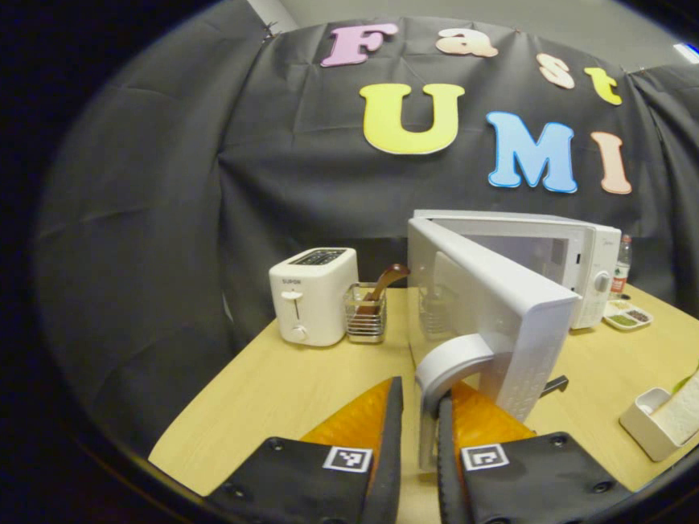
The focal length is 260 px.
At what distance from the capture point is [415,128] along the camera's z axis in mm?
709

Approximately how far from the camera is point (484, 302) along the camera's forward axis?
0.117m

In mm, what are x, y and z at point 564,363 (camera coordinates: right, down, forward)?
(368, 216, 306)

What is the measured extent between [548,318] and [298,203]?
2.596 ft

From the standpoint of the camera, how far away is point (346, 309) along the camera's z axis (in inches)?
19.85

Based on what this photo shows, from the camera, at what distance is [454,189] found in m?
0.719

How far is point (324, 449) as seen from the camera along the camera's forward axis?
0.070 metres

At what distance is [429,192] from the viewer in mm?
733

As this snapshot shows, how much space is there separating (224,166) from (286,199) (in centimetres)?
30.4

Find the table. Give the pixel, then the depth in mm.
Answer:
(285, 386), 380 mm

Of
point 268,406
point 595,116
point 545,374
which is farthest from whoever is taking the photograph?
point 595,116

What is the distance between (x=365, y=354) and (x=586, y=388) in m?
0.411

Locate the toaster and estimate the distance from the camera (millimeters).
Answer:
[310,294], 466 millimeters

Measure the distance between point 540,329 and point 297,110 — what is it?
0.946 metres

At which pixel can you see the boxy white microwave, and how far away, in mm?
(582,261), 343 mm

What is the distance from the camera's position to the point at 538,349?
0.282 ft

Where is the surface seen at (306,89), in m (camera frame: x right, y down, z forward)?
(-0.205, -0.692, 0.728)

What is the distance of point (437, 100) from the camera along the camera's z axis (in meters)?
0.665

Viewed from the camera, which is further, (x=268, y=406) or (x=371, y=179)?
(x=371, y=179)

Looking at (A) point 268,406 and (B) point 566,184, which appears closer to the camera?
(A) point 268,406
